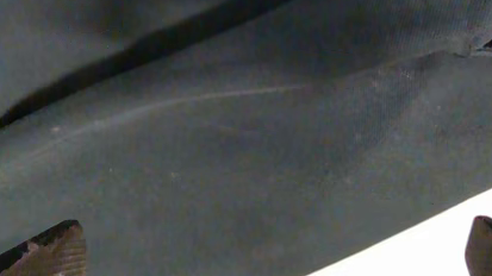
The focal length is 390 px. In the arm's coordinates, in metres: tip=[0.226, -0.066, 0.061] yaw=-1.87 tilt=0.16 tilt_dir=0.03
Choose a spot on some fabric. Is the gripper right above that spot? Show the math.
Fabric: pixel (343, 110)
Going straight down, the gripper lands at: (282, 143)
Error right in the image ≈ 0.024 m
Error up in the image ≈ 0.016 m
Image right, in the arm's axes = (cos(yaw), sin(yaw)) = (cos(-1.87), sin(-1.87)) = (-0.295, -0.956)
Image up, in the arm's axes = (-sin(yaw), cos(yaw)) = (0.956, -0.295)
Move = error right × image right + error up × image up = 0.024 × (-0.295, -0.956) + 0.016 × (0.956, -0.295) = (0.008, -0.028) m
New position = tip + move = (0.226, -0.066) + (0.008, -0.028) = (0.234, -0.094) m
Length of the move = √(0.008² + (-0.028)²) = 0.029 m
Lined up (within 0.02 m)? 0.029 ≥ 0.02, so no
